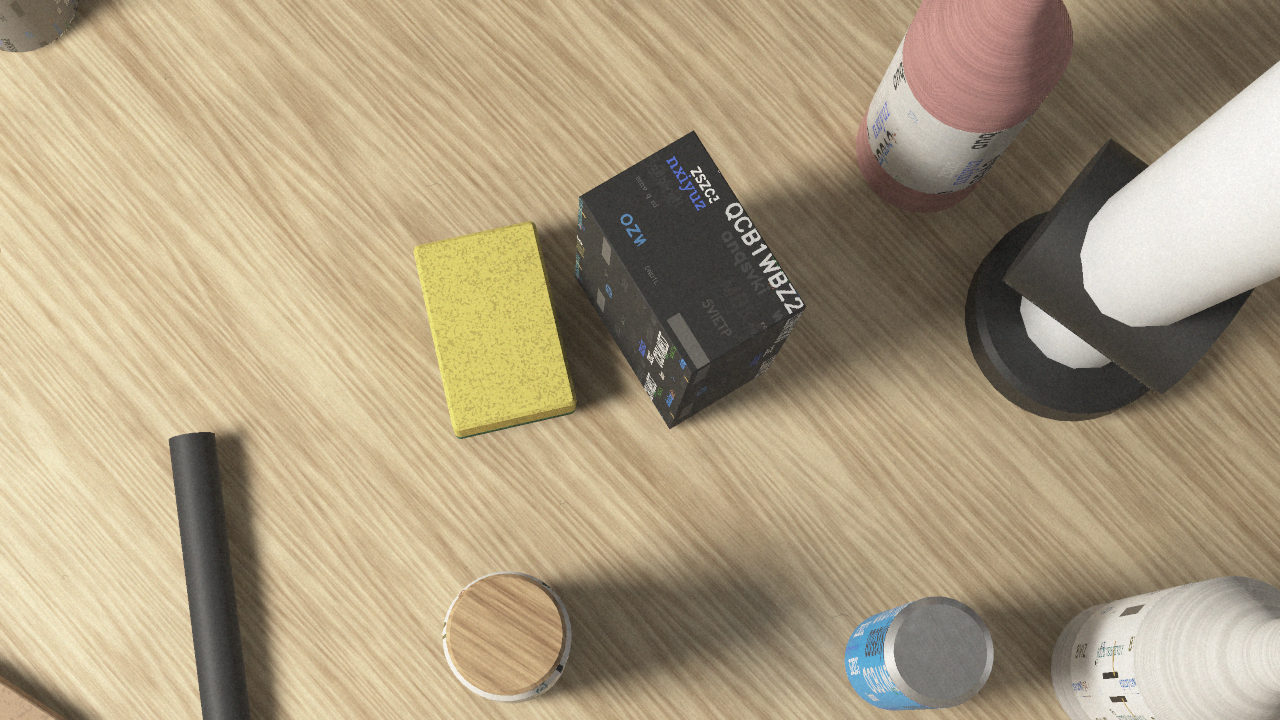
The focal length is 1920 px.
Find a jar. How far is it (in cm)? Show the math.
Pixel: (507, 637)
Opposite edges: (486, 697), (527, 575)
Size in pixels = sqrt((527 - 486)^2 + (697 - 575)^2) = 129 px
Physical size ≈ 6.1 cm
Depth = focal length * physical size / size in pixels = 1920 * 6.1 / 129 = 90.8 cm
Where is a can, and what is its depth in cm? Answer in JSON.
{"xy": [920, 655], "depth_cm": 91.6}
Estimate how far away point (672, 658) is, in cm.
104.3
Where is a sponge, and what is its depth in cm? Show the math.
Pixel: (495, 329)
Opposite edges: (474, 233), (517, 425)
Size in pixels = sqrt((517 - 474)^2 + (425 - 233)^2) = 197 px
Physical size ≈ 10.8 cm
Depth = focal length * physical size / size in pixels = 1920 * 10.8 / 197 = 105.3 cm
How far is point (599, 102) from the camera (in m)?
1.100
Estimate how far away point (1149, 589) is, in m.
1.062
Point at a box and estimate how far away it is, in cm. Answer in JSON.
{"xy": [683, 279], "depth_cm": 90.9}
